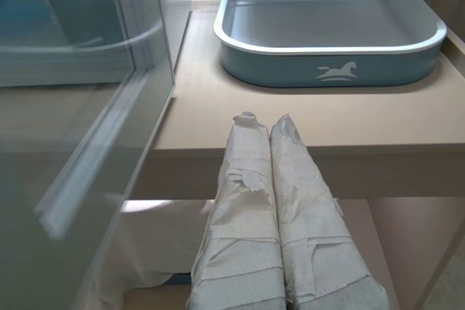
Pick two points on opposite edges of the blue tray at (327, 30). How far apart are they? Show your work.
Physical size ~ 33.5 cm
Opposite edges: (215, 33), (445, 27)
Apparent size = sqrt((445 - 215)**2 + (33 - 27)**2) = 230 px
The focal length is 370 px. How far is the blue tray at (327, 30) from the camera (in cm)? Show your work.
Depth = focal length * physical size / apparent size = 370 * 33.5 / 230 = 53.9 cm
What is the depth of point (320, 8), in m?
0.75
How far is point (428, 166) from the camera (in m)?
0.47
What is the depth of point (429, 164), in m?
0.47
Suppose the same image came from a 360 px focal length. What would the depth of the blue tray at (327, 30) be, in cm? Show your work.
Depth = focal length * physical size / apparent size = 360 * 33.5 / 230 = 52.4 cm
